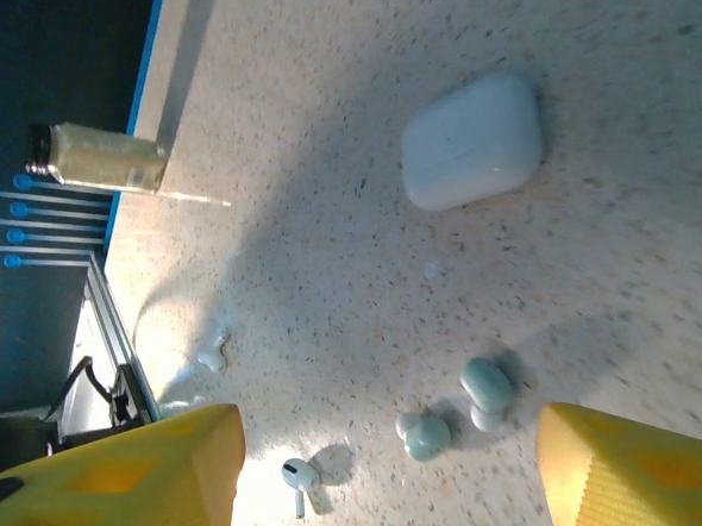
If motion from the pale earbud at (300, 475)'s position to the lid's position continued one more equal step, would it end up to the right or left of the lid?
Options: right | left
left
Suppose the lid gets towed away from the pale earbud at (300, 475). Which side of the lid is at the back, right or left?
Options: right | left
right
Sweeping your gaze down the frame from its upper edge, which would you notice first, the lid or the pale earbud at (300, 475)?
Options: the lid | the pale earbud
the lid
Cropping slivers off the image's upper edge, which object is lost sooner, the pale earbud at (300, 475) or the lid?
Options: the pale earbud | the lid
the lid
